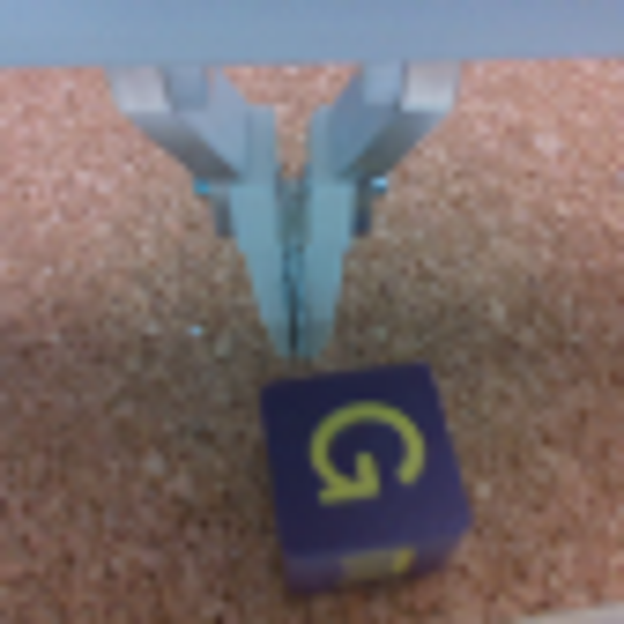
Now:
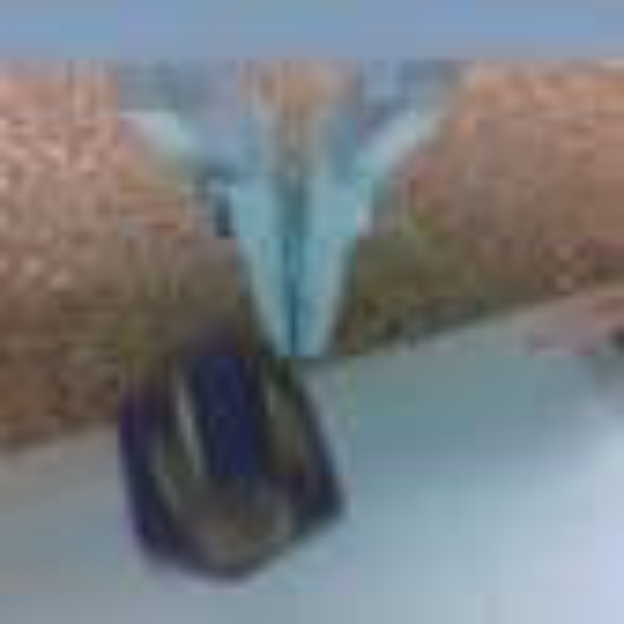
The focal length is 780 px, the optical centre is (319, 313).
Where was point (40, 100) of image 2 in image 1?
[184, 272]
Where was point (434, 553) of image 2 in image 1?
out of view
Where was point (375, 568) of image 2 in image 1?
out of view
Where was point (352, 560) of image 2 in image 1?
out of view
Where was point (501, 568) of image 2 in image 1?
out of view
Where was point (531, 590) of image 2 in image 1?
out of view
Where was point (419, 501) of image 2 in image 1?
out of view
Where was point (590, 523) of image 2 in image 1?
out of view
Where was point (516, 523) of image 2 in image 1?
out of view
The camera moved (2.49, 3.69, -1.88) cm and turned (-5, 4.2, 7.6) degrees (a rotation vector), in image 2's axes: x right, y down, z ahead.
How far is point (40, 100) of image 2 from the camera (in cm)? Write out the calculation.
Match in image 1: (184, 272)
Lens distortion: small
With the camera's turn undone = (184, 272) rotated by (5, -4.2, -7.6) degrees = (114, 225)
Parallax in y = 225 - 100 = 125 px
Pixels from centre = 225 - 313 = -88 px
Depth = (focal length * move down - pixels from centre * move ahead) / parallax = (780 * 3.69 - (-88) * (-1.88)) / 125 = (2878.2 - 165.44) / 125 = 2712.76 / 125 = 21.7 cm
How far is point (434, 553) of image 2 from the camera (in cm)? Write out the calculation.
Match in image 1: out of view, so can't triangulate
Depth ≈ 27.8 cm
